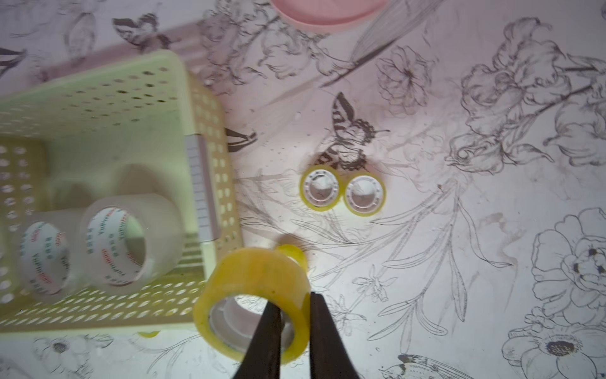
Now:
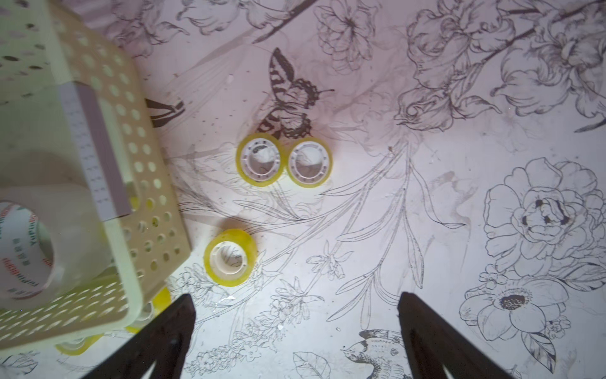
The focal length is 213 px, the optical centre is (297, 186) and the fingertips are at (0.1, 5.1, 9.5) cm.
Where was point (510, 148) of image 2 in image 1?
[563, 195]
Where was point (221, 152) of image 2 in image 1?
[284, 177]
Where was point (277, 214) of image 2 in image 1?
[329, 236]
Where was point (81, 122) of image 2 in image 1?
[197, 164]
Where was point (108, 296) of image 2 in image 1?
[181, 295]
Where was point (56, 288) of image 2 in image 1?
[142, 282]
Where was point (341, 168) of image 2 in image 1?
[391, 200]
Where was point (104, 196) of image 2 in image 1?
[206, 223]
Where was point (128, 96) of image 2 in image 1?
[217, 133]
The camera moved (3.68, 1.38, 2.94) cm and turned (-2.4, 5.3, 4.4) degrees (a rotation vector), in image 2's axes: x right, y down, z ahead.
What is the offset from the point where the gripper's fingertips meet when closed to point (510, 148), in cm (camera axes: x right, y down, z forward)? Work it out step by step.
Match in image 1: (563, 195)
Lens distortion: small, but non-square pixels can throw off triangulation
Depth by eye ≈ 19.5 cm
Right of the camera ≈ 19.6 cm
Down from the camera ≈ -3.2 cm
From the fingertips = (right, down, depth) − fingertips = (19.6, -3.2, 19.5) − (0.1, 5.1, 9.5) = (19.5, -8.3, 10.0) cm
Would closing now pinch that exact spot? no
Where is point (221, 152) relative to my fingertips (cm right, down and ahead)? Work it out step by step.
Match in image 1: (284, 177)
Lens distortion: small
With the camera's turn undone = (284, 177) rotated by (2.4, -5.3, -4.4) degrees = (263, 170)
Shift in x = 263 − 221 = 42 px
Pixels from centre = 263 − 297 = -34 px
Depth = (focal length × move right − pixels from centre × move ahead) / shift = (213 × 3.68 − (-34) × 2.94) / 42 = (783.84 − (-99.96)) / 42 = 883.8 / 42 = 21.0 cm
Right of the camera ≈ -7.4 cm
Down from the camera ≈ -3.1 cm
From the fingertips = (right, down, depth) − fingertips = (-7.4, -3.1, 21.0) − (0.1, 5.1, 9.5) = (-7.5, -8.2, 11.5) cm
Would closing now pinch that exact spot? no
